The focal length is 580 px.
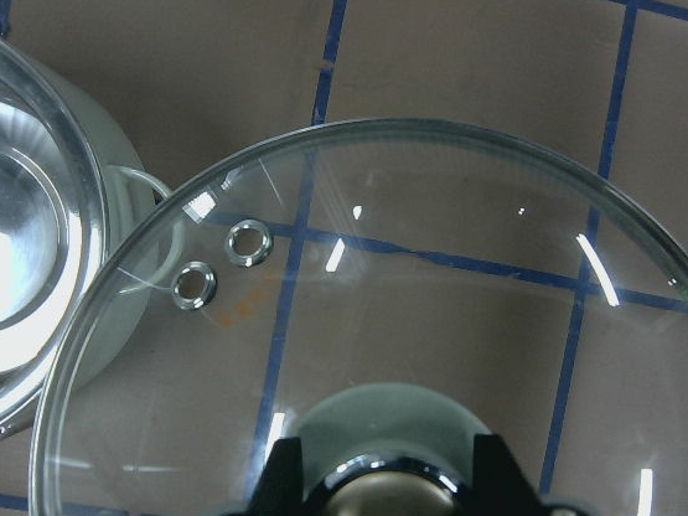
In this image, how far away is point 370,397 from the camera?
15.3 cm

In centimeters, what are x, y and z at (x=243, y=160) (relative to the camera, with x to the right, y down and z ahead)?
(-3.5, -3.3, 19.8)

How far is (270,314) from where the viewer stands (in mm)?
419

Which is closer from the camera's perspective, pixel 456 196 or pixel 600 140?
pixel 456 196

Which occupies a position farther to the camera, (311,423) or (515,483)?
(311,423)

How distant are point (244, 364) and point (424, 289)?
14.8cm

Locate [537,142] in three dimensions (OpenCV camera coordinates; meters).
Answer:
(0.156, -0.094, 0.467)

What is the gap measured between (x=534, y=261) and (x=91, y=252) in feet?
1.056

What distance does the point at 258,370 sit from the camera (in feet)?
1.381

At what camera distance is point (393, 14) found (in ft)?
1.484

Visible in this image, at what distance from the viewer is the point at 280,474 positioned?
0.134 m

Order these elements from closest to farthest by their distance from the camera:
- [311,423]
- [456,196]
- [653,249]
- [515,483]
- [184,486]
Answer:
[515,483] < [311,423] < [653,249] < [184,486] < [456,196]

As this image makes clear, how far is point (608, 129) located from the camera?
47.2 centimetres

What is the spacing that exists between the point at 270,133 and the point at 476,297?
20.5 cm

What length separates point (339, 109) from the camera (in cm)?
44.9

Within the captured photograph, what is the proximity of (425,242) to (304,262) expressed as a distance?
0.310 ft

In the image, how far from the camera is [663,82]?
1.562ft

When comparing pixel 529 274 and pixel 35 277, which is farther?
pixel 529 274

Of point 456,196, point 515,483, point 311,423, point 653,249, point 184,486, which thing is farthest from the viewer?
point 456,196

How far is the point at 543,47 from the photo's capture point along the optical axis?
46.5 cm

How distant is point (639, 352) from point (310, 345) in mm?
269

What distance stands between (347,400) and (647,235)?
11.6cm

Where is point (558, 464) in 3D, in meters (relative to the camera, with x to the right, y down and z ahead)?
(0.176, 0.170, 0.473)
